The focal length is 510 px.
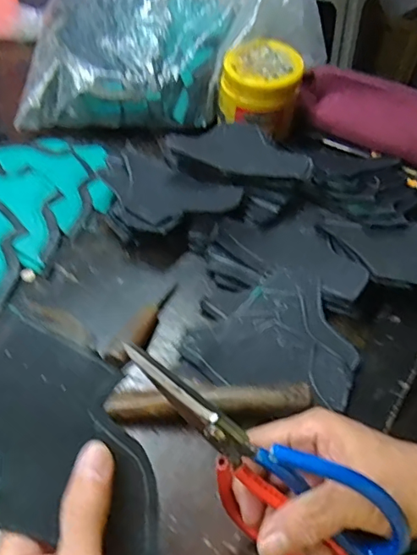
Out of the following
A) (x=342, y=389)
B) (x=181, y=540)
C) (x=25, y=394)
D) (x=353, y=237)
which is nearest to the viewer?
(x=25, y=394)

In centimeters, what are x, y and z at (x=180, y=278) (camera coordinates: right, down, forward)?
(-2.8, 0.1, 50.6)

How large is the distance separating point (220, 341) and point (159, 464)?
12.3 centimetres

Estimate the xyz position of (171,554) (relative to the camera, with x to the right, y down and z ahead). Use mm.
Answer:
(-24, 178, 335)

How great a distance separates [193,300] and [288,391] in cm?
14.1

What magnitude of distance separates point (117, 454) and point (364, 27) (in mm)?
2296

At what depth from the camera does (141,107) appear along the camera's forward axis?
24.37 inches

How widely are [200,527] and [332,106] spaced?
20.40 inches

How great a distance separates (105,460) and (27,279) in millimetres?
283

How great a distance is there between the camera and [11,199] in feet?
1.794

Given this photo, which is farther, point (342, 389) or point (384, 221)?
point (384, 221)

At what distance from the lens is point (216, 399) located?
1.243 ft

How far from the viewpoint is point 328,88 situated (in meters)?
0.660

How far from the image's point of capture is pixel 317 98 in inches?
26.44

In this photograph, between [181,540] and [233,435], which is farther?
[181,540]

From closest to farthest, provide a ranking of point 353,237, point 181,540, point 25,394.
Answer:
1. point 25,394
2. point 181,540
3. point 353,237

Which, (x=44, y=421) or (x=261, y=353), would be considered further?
(x=261, y=353)

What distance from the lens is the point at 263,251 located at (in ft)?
1.662

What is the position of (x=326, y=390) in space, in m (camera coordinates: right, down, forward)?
(0.097, 0.093, 0.431)

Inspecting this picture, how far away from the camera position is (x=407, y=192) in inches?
23.04

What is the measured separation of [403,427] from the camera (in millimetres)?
1031

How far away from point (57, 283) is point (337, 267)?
26.9 cm

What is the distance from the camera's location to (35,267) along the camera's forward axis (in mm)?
502
